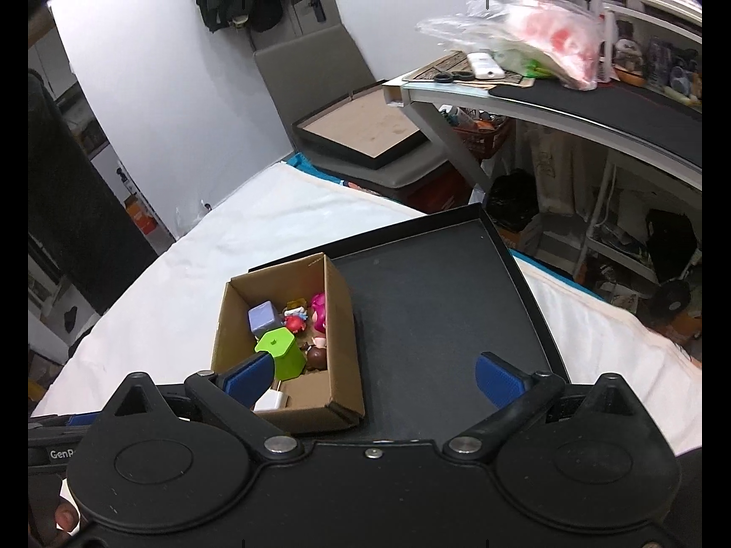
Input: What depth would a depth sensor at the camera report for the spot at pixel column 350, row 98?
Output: Approx. 895 millimeters
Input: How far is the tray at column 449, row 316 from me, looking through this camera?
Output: Approx. 394 millimeters
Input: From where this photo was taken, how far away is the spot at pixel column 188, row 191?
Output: Approx. 1416 millimeters
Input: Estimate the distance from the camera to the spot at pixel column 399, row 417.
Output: Approx. 330 millimeters
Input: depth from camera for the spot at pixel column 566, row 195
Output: Approx. 596 millimeters
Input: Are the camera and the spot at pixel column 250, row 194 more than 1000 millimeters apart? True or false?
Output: False
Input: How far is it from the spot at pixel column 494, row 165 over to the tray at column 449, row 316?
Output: Approx. 541 millimeters
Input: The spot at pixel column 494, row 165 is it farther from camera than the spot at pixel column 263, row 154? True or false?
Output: False
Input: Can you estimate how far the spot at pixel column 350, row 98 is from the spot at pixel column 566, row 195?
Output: Approx. 710 millimeters
